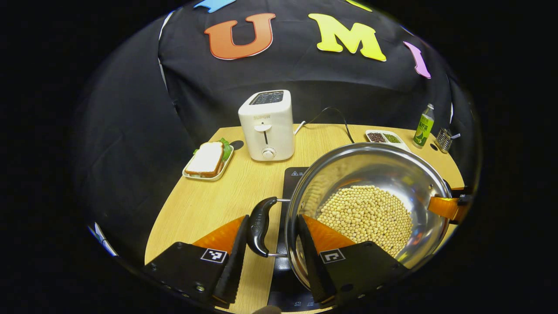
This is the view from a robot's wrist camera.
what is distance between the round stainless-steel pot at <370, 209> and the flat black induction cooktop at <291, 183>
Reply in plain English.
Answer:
The round stainless-steel pot at <370, 209> and the flat black induction cooktop at <291, 183> sit about 14.7cm from each other.
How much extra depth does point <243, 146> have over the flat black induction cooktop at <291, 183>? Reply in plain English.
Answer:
The front-to-back separation from the flat black induction cooktop at <291, 183> back to point <243, 146> is 18.0cm.
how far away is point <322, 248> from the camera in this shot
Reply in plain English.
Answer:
Point <322, 248> is at a depth of 7.3cm.
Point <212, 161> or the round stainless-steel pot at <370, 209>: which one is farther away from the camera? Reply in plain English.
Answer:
When point <212, 161> and the round stainless-steel pot at <370, 209> are compared by camera distance, the farther is point <212, 161>.
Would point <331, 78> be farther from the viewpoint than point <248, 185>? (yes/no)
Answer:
yes
